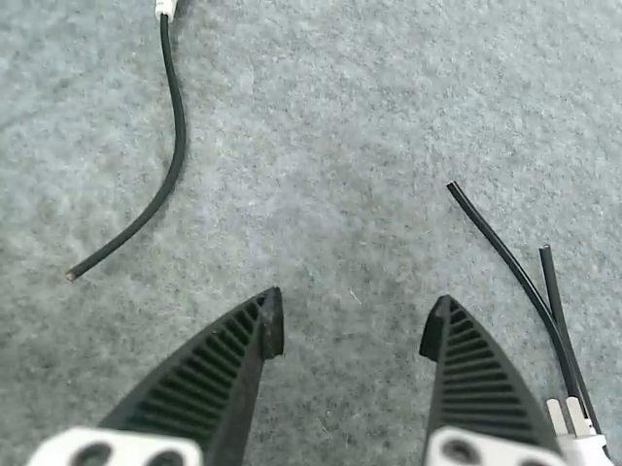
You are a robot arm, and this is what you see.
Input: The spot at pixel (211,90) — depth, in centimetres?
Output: 19 cm
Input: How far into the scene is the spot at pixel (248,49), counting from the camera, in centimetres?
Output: 20 cm
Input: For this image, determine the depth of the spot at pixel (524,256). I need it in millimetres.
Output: 214 mm
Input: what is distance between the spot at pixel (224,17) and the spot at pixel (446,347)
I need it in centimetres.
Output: 17 cm
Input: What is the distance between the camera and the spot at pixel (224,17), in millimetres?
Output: 202 mm
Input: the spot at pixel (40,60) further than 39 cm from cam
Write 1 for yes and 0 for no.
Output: 0
